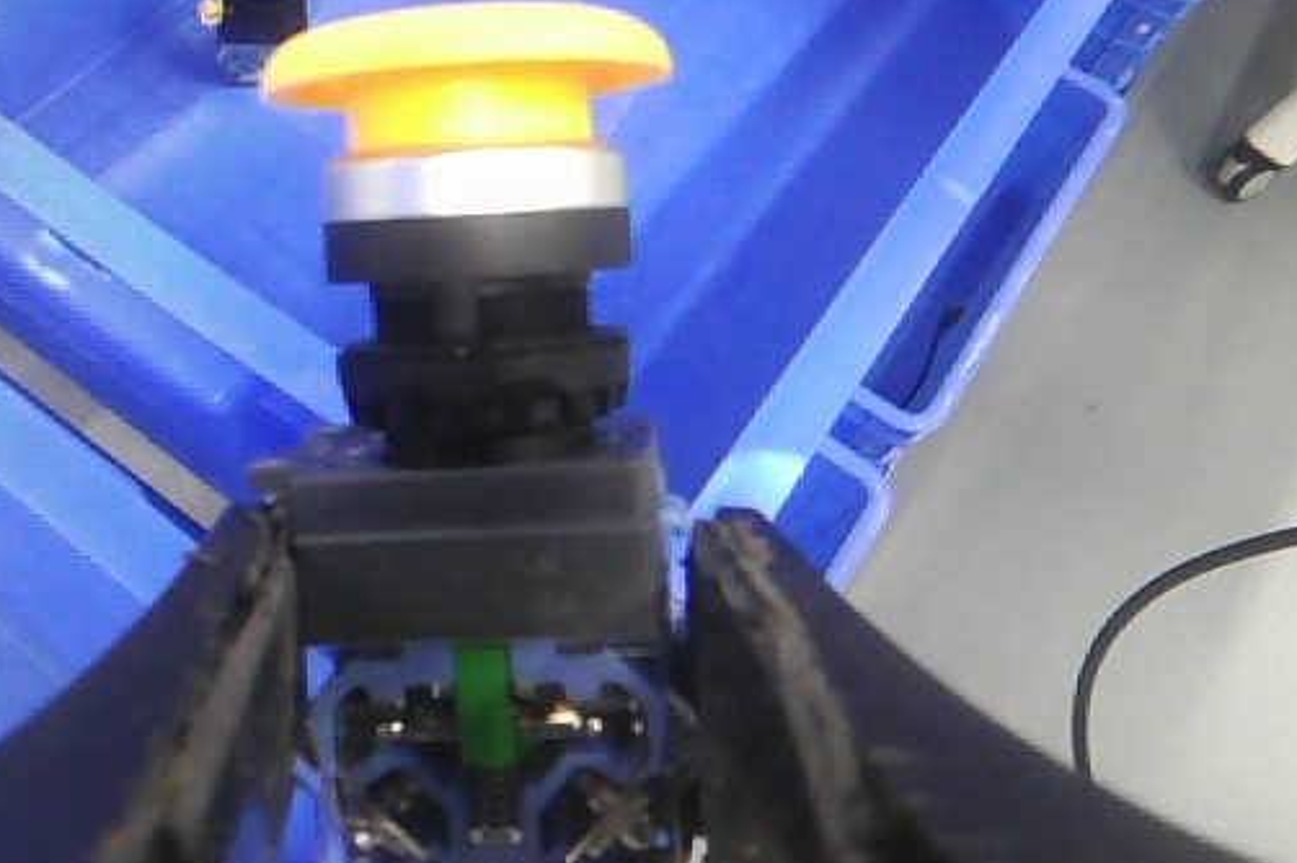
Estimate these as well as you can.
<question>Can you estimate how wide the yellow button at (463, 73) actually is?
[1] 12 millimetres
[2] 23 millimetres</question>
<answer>1</answer>
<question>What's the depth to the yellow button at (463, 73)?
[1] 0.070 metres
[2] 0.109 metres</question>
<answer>2</answer>
